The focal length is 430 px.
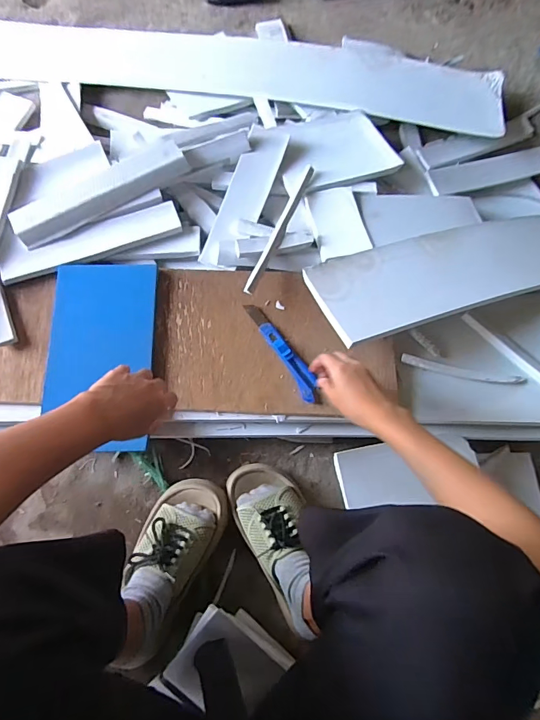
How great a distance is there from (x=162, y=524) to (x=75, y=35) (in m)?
1.07

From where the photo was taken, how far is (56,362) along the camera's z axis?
1.987 ft

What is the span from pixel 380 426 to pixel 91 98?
0.92m

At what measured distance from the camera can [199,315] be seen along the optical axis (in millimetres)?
652

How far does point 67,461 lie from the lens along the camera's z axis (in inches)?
13.26

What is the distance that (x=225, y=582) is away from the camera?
59.7 centimetres

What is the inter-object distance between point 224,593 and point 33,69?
112.3 centimetres

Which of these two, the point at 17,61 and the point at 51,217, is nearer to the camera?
the point at 51,217

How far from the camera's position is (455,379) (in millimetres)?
649

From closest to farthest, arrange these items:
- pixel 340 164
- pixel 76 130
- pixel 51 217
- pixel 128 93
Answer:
1. pixel 51 217
2. pixel 340 164
3. pixel 76 130
4. pixel 128 93

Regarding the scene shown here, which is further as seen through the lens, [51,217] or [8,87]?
[8,87]

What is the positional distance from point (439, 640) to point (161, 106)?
3.238ft

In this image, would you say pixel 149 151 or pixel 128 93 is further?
pixel 128 93

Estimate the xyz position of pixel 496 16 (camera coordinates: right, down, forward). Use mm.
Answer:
(522, -794, 1022)

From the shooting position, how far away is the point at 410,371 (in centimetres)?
63.7

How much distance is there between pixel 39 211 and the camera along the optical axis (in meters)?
0.67

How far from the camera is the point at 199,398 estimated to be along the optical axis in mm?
609

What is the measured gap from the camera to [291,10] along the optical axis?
3.308 ft

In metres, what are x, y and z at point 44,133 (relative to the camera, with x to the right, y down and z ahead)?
(-0.442, -0.442, 0.830)

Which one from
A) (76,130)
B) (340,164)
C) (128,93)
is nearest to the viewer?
(340,164)

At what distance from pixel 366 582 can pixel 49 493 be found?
0.55 metres

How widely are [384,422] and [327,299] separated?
0.22 meters

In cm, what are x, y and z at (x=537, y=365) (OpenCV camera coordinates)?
(40.2, 0.9, 65.9)
